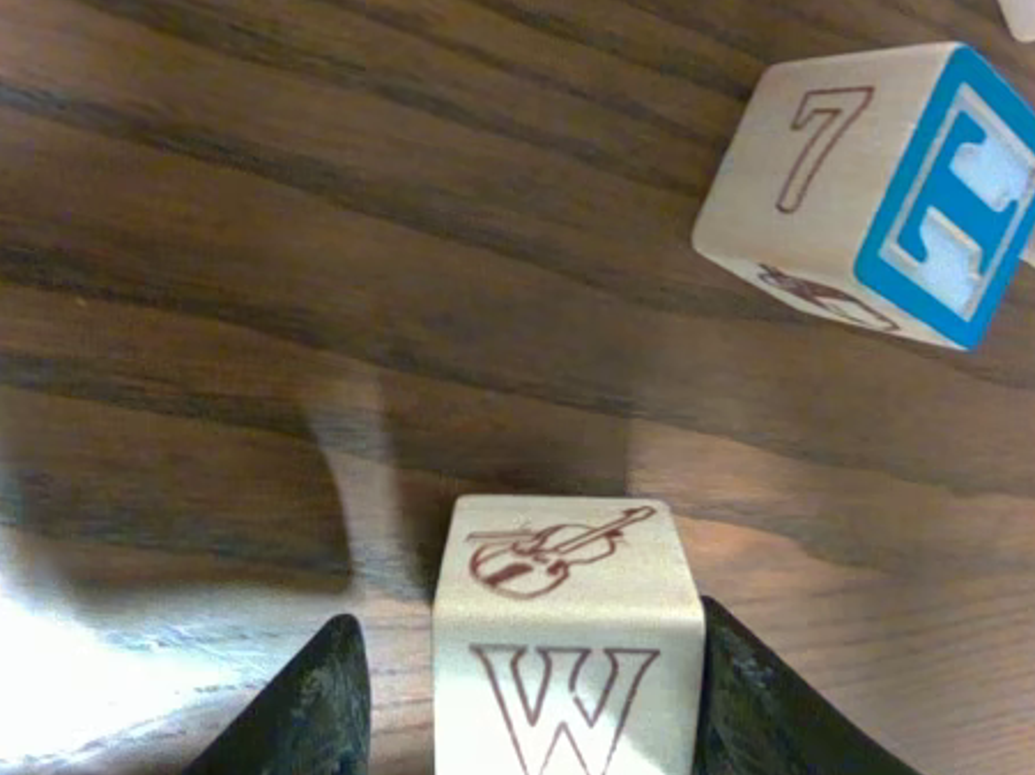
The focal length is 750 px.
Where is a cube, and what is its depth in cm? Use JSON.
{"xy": [888, 173], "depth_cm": 8.8}
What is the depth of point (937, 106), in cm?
8.7
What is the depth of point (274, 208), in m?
0.09
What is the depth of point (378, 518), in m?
0.10
